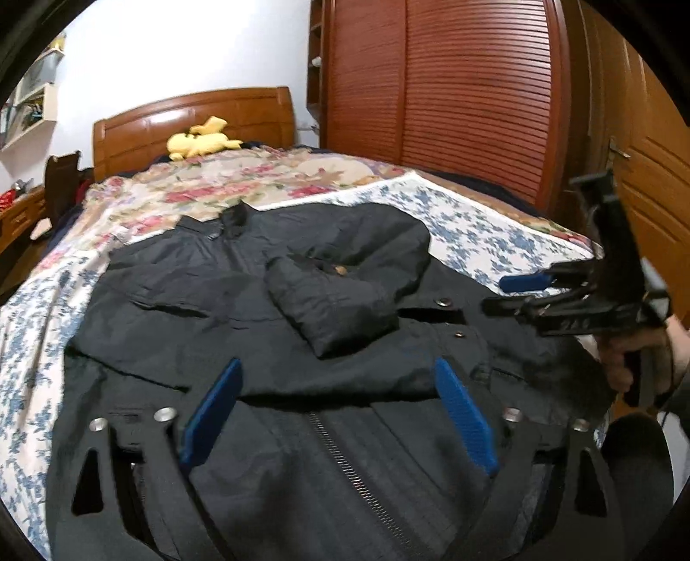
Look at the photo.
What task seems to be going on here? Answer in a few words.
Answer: Folding a jacket
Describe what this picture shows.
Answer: A dark jacket is spread out on a bed with floral bedding in a bedroom, with black and blue grippers in the foreground and a hand holding one at the right.
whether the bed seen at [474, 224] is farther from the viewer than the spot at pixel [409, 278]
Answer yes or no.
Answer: yes
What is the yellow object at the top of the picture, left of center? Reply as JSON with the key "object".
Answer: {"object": "plush toy"}
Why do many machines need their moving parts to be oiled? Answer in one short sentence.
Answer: Oil reduces friction and wear between parts that rub together.
